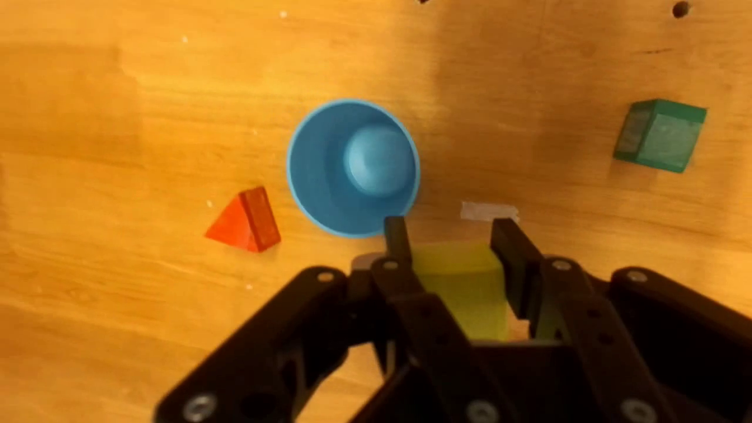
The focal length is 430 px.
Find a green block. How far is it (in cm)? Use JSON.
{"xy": [664, 122], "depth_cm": 24.8}
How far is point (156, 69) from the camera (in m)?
0.35
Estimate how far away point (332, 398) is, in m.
0.38
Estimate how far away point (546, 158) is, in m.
0.30
